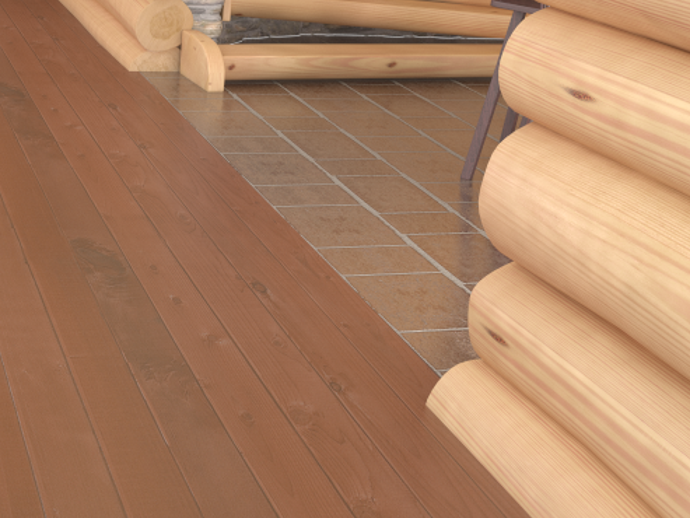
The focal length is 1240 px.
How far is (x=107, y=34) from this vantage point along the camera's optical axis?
823 cm

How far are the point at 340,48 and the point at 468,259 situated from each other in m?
3.25

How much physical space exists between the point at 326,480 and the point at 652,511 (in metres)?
0.81

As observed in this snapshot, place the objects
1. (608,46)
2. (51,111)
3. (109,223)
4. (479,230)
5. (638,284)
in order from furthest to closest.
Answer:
1. (51,111)
2. (479,230)
3. (109,223)
4. (608,46)
5. (638,284)

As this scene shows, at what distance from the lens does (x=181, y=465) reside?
3235mm

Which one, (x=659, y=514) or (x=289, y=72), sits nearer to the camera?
(x=659, y=514)

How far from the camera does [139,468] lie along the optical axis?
319 cm

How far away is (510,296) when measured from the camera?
11.6ft

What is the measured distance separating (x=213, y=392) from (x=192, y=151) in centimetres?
261

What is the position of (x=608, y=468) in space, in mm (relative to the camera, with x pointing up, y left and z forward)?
(-522, -650, 3158)

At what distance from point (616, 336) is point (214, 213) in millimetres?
2397

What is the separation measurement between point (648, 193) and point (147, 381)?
5.09 feet

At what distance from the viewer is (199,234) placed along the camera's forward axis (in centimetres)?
495

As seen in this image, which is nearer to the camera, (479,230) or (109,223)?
(109,223)

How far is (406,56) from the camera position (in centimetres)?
790

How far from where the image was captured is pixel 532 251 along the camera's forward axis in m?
3.32

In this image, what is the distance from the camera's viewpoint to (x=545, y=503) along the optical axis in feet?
10.4

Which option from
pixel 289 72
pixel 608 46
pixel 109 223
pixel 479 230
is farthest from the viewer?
pixel 289 72

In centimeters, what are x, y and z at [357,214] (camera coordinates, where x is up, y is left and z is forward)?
(19, -5, 540)

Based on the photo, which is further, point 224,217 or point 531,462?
point 224,217

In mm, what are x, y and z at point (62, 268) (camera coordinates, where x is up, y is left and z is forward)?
(-32, 1029, 4452)

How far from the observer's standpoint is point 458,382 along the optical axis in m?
3.67

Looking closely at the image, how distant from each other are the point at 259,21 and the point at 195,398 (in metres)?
5.84
